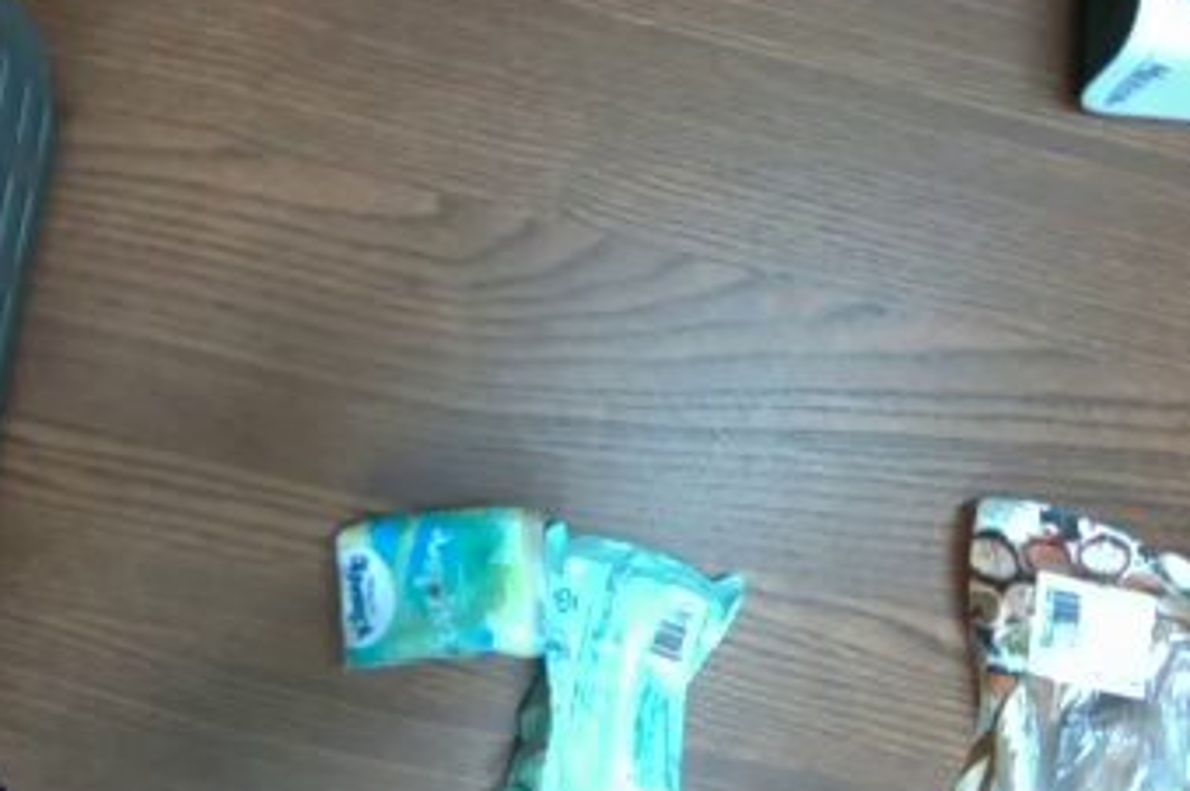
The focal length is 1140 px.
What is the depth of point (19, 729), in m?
0.426
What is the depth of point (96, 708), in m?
0.429
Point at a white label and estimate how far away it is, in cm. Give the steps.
Position in the image: (1093, 617)
Edge pixels: (1035, 623), (1154, 649)
Size in the image = sqrt((1154 - 1035)**2 + (649 - 623)**2) = 122 px
Actual size ~ 5.0 cm
Distance from the camera = focal length * actual size / size in the image = 1140 * 5.0 / 122 = 46.7 cm
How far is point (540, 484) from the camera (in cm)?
45.0
